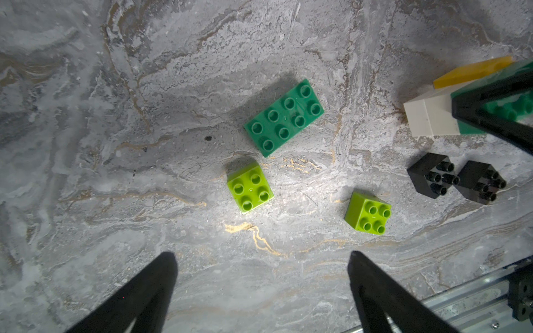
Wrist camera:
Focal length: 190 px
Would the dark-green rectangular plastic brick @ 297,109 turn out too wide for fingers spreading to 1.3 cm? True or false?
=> true
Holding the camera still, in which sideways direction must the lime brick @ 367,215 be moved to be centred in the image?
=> left
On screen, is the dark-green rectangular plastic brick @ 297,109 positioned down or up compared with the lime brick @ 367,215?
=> up
